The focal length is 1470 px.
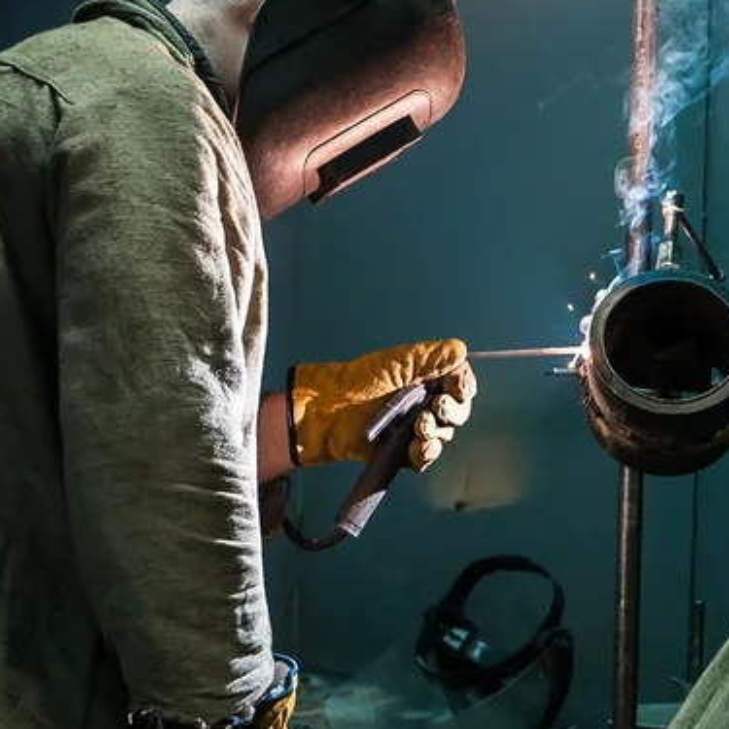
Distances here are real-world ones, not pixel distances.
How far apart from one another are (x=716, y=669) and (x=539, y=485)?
5.94 feet

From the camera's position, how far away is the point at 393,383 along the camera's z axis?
215 cm

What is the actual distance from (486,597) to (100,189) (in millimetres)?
1709

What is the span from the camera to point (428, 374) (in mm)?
2167

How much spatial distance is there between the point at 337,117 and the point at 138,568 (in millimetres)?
680

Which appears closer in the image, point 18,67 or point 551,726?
point 18,67

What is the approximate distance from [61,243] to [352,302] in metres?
1.62

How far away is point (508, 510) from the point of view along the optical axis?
2878mm

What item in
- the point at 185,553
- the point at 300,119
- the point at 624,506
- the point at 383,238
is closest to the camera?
the point at 185,553

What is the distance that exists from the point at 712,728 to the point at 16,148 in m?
0.89

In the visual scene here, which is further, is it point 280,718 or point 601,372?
point 601,372

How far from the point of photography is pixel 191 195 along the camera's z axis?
1.42 metres

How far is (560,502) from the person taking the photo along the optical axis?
9.30ft

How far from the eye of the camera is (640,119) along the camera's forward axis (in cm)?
202

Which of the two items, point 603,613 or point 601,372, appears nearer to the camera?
point 601,372

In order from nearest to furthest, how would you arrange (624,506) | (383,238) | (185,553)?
1. (185,553)
2. (624,506)
3. (383,238)

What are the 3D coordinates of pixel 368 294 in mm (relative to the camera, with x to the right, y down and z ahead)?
(8, -142, 3008)

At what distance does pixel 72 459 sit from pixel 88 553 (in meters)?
0.09

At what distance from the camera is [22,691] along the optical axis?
1420mm

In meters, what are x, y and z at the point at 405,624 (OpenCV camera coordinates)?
(0.08, 0.53, 2.97)

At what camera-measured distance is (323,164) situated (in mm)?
1867

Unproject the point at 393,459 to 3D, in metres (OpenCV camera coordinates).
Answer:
(0.04, 0.14, 2.13)

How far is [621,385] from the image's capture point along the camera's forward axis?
5.71 feet
